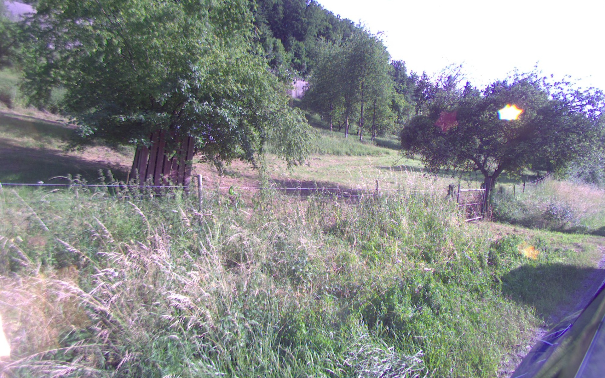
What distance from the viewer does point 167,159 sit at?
8.46m

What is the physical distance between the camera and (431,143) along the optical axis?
1676cm

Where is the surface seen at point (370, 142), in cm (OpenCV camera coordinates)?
(1116, -648, 4875)

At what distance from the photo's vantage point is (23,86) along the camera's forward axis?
7.06 metres

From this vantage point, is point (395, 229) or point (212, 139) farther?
point (212, 139)

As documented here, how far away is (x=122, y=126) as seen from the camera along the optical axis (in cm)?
849

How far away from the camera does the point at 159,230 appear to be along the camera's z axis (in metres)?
4.01

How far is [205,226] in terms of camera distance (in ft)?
14.1

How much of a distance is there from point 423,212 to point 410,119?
36.2ft

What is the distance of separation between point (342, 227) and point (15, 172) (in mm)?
7870

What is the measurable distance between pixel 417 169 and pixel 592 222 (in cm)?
1879

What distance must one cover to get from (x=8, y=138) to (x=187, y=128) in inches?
265

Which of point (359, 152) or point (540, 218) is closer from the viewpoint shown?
point (540, 218)

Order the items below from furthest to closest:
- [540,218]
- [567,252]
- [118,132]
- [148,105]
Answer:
1. [540,218]
2. [148,105]
3. [118,132]
4. [567,252]

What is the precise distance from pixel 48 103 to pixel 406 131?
15.3m

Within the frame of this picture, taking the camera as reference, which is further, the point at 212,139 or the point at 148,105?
the point at 212,139

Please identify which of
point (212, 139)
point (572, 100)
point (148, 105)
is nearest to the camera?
point (148, 105)

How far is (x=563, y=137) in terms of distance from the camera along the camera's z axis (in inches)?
538

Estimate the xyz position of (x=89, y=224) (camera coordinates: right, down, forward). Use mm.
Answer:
(-2344, 416, 3505)

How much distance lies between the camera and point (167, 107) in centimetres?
802

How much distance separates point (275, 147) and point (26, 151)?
7955 millimetres

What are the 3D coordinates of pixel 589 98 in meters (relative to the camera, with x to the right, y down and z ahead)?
(12.76, -3.66, 13.74)

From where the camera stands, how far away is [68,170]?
346 inches
